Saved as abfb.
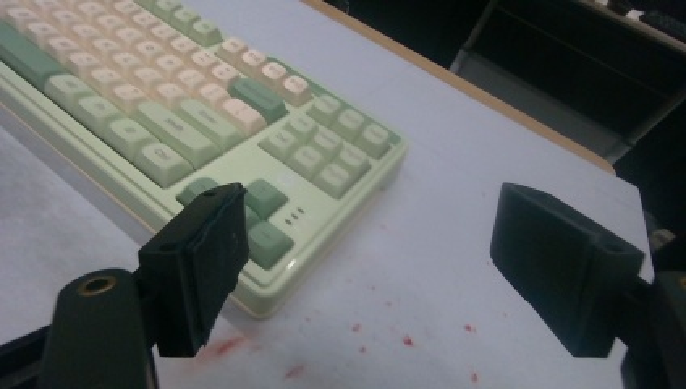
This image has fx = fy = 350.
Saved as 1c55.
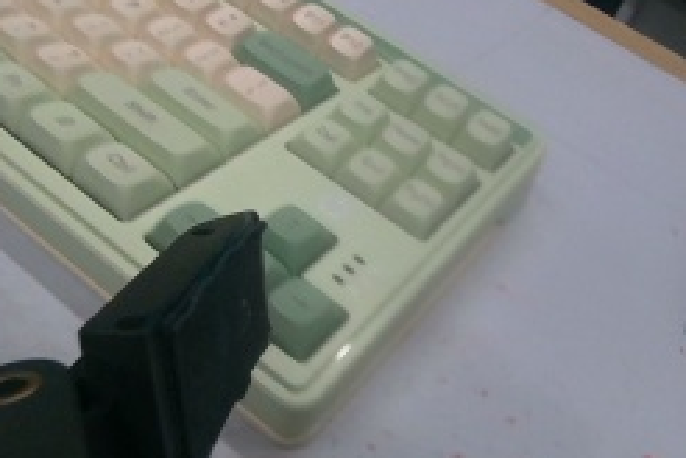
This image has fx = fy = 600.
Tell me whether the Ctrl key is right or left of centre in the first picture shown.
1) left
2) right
1
